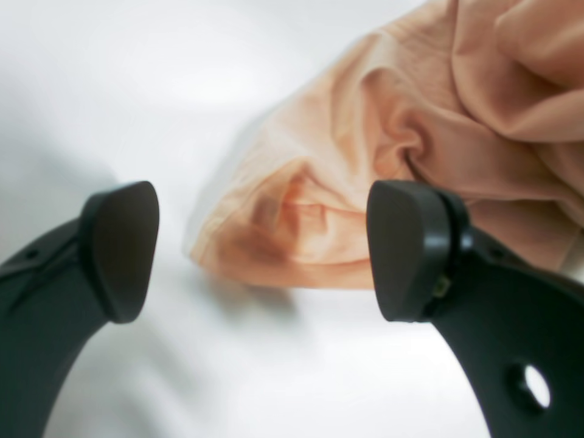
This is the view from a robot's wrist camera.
**Determine whether pixel [56, 29] is located at a distance greater than 40 cm from the camera. (yes/no)**
No.

**Which has the lower depth value, pixel [292, 327] or pixel [84, 235]?**
pixel [84, 235]

**Pixel [59, 303] is how far from the camera? Measure in centimeters. Just the number.**
6.6

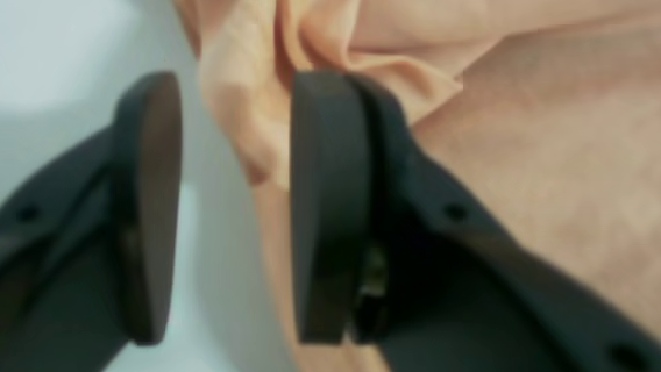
**Determine whether pixel [218, 23] is located at a distance greater than 10 cm from the camera. (yes/no)**
Yes.

**Which has the lower depth value, pixel [527, 228] or pixel [241, 278]?**
pixel [527, 228]

**Pixel [567, 161] is how far from the camera? Measure in centimeters. Just the number.**
15.8

